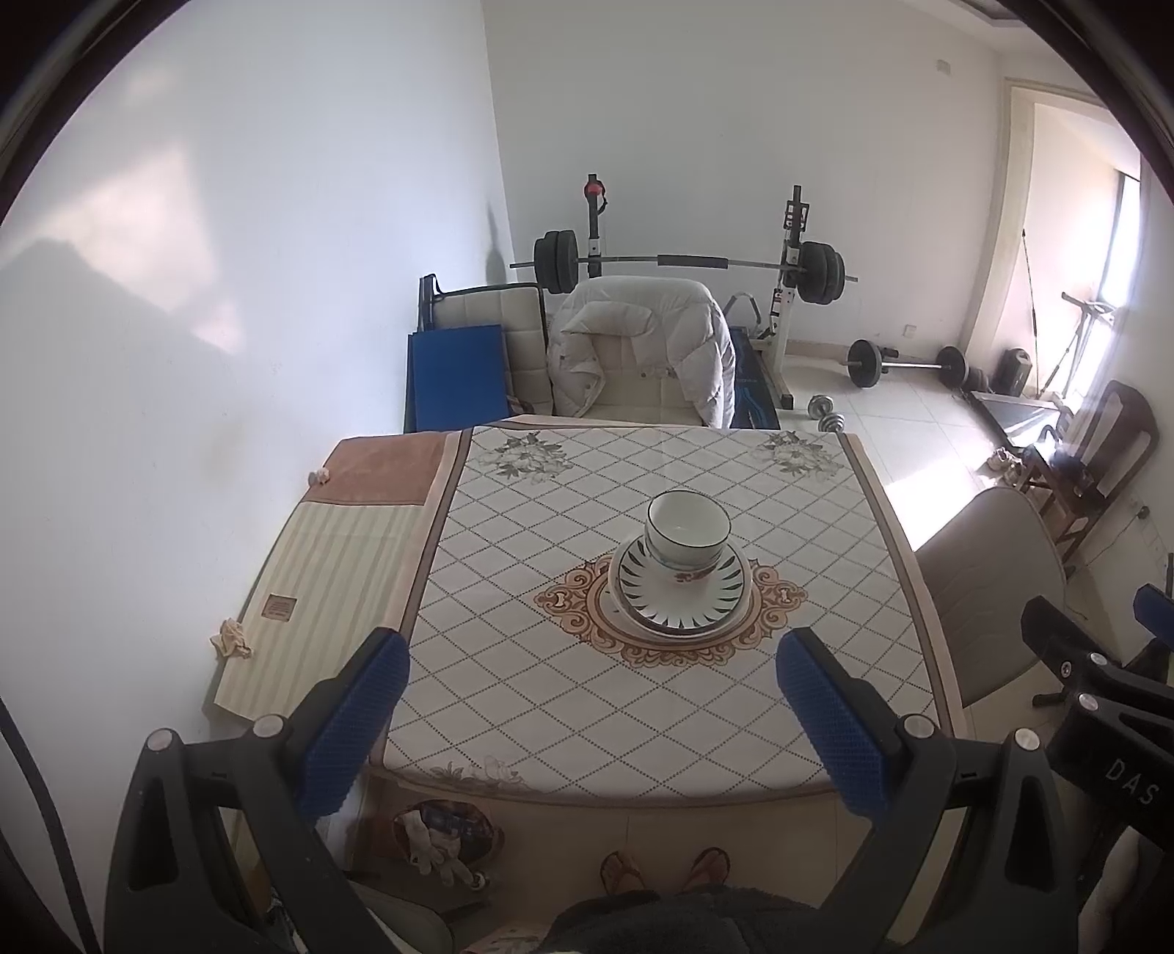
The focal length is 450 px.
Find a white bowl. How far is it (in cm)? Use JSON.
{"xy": [687, 525], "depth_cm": 58.6}
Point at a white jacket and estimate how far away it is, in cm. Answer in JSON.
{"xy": [674, 326], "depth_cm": 126.7}
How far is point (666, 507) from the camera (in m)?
0.61
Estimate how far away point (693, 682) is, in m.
0.55
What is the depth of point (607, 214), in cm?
204.6
